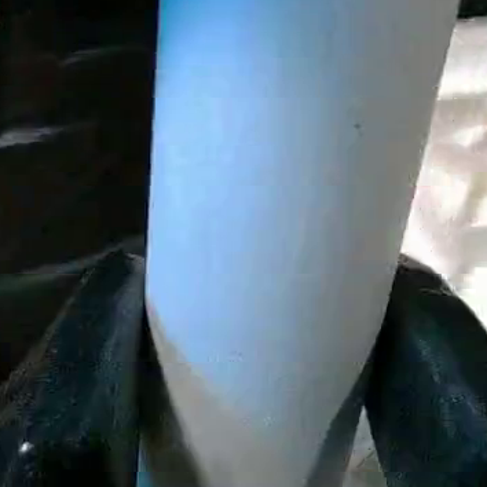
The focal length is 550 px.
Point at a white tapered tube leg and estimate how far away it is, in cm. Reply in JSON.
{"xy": [310, 10], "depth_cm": 6.0}
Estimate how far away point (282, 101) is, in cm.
6.4
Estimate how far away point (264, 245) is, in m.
0.070
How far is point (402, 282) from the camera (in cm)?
8.8
